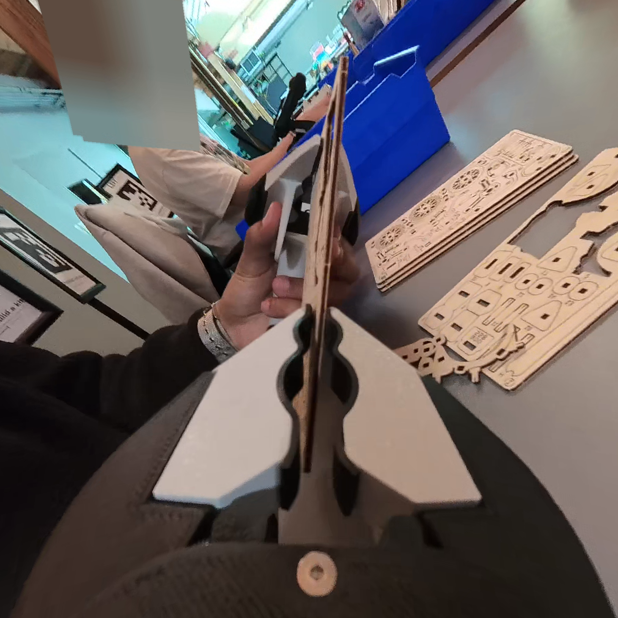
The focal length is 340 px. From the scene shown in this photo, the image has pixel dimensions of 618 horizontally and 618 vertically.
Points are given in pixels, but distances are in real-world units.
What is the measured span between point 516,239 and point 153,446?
251 millimetres

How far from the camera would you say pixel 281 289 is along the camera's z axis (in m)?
0.262

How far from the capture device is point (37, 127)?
4.502 meters

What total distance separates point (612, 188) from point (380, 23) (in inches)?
37.82

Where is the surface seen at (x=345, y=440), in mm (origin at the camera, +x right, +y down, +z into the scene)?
(8, 30, 73)

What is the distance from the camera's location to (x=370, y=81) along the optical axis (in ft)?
1.860

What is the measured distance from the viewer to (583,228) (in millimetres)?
198

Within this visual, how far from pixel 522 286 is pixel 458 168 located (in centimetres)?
21.1

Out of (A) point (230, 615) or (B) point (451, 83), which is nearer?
(A) point (230, 615)

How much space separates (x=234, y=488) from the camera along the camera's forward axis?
63mm

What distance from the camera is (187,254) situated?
114.1 cm

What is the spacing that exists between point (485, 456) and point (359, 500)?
28 millimetres

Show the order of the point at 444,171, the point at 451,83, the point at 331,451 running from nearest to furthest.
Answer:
1. the point at 331,451
2. the point at 444,171
3. the point at 451,83

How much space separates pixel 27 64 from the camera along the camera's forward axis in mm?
4678

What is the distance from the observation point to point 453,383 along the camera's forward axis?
7.47 inches

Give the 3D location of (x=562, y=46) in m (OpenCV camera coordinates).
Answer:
(0.274, -0.278, 0.386)

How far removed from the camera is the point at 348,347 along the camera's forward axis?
0.105 m

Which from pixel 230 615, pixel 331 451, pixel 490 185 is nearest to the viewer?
pixel 230 615

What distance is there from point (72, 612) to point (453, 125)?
539 millimetres

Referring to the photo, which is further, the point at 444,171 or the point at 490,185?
the point at 444,171

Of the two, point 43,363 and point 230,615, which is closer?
point 230,615

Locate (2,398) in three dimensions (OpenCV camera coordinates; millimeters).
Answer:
(-264, 80, 298)

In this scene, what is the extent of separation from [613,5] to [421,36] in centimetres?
46.2
